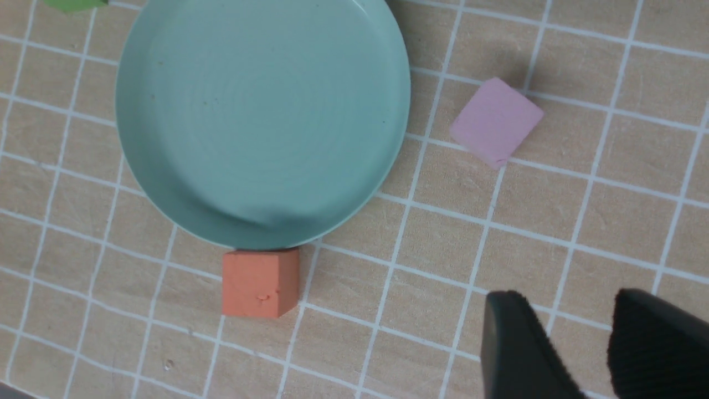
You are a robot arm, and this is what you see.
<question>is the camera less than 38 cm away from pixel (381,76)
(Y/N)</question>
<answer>Y</answer>
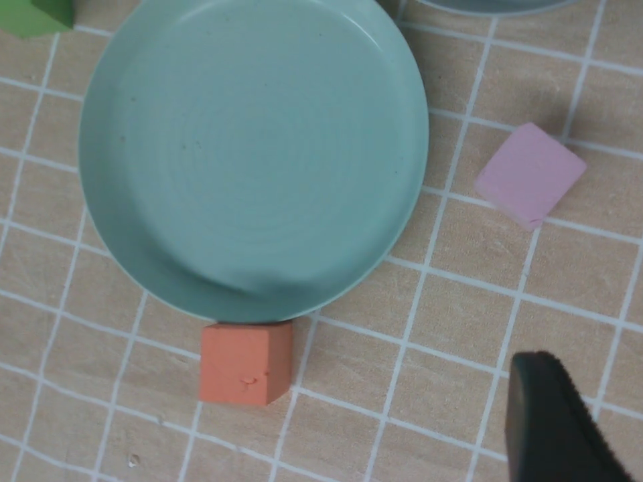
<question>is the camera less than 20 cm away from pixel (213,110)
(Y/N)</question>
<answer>N</answer>
